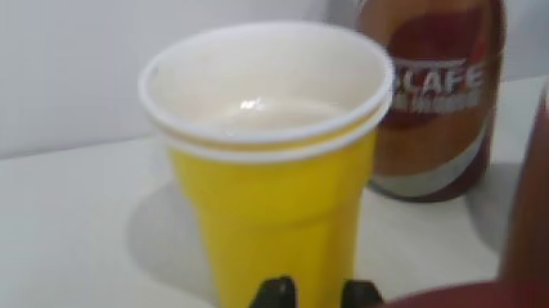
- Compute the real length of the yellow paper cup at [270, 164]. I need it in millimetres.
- 93 mm
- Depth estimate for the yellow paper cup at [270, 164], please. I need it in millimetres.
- 156 mm
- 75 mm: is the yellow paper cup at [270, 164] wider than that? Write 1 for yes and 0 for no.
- 0
